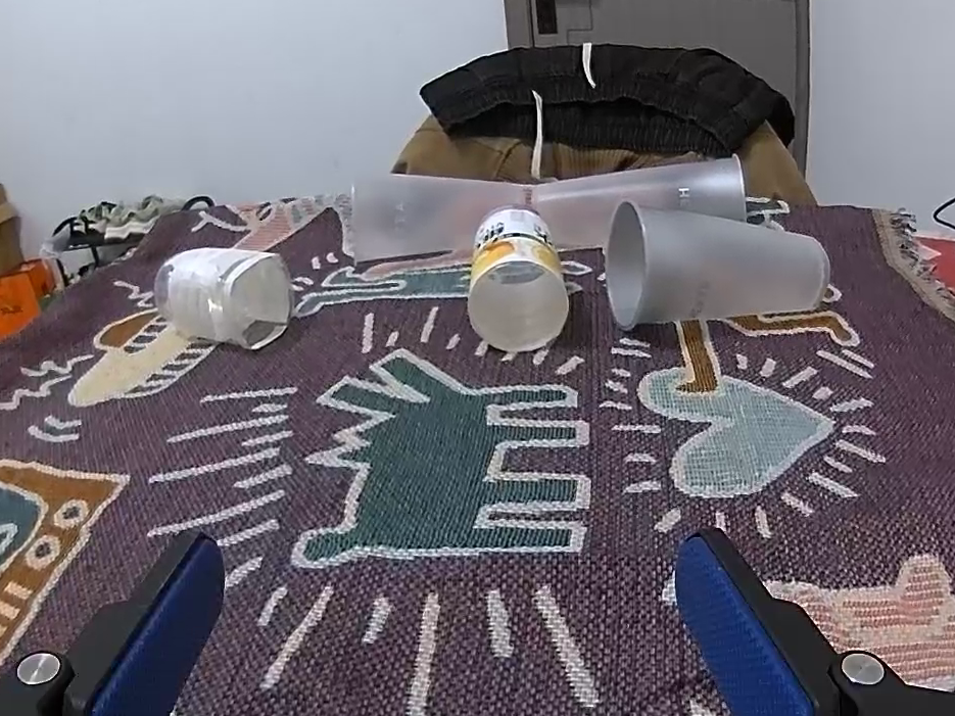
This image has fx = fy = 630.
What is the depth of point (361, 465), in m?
0.319
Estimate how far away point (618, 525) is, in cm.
26.3
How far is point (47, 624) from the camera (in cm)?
23.2
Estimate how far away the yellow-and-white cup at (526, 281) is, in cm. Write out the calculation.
True size ≈ 5.7 cm
Edges: (470, 281), (564, 281)
Apparent size = 564 - 470 = 94 px
Depth = focal length · true size / apparent size = 630 · 5.7 / 94 = 38.2 cm
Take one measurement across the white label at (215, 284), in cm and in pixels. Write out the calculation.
True size ≈ 6.7 cm
Edges: (207, 338), (222, 248)
Apparent size = √((222 - 207)² + (338 - 248)²) = 91 px
